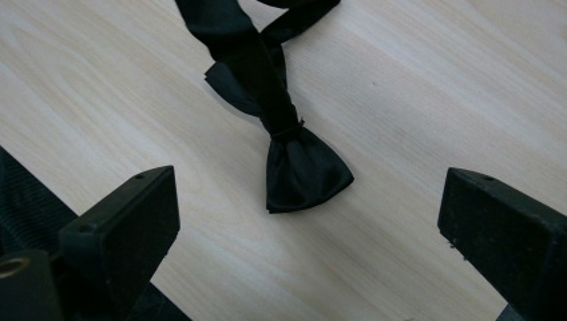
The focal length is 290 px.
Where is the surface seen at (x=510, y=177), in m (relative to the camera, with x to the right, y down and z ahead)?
(0.122, 0.009, 0.155)

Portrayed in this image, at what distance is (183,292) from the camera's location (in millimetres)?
166

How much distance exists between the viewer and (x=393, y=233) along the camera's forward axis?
6.21 inches

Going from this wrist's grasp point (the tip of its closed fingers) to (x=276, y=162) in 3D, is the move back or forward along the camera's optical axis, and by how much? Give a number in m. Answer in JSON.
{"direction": "forward", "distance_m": 0.043}

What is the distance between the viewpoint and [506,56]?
0.527ft

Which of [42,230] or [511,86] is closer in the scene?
[511,86]

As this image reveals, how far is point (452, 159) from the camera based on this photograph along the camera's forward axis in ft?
0.520

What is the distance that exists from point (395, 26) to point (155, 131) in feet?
0.512

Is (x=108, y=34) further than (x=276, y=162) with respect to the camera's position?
Yes

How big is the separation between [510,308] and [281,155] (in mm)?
142

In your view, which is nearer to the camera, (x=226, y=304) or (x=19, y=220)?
(x=226, y=304)

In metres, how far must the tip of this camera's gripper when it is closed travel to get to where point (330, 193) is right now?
0.045

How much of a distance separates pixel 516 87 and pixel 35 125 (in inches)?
11.47

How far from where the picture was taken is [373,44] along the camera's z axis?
0.554 ft

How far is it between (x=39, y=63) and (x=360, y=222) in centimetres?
22.9

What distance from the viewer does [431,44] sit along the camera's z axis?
16.5 centimetres

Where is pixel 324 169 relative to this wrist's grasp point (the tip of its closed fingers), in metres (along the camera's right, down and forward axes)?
(0.013, -0.002, 0.043)

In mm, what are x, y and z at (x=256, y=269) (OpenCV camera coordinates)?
(-15, 62, 163)

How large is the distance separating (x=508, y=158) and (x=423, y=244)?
65 mm

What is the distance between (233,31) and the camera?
0.074 metres

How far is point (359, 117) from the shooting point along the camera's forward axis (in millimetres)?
166

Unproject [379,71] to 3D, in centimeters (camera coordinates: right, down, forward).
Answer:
(5.5, -5.1, 16.7)

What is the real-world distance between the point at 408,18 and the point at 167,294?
0.699ft

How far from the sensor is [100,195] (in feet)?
0.580

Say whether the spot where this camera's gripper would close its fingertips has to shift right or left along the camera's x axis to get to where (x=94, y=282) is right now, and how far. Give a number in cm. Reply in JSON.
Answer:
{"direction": "left", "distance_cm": 4.8}
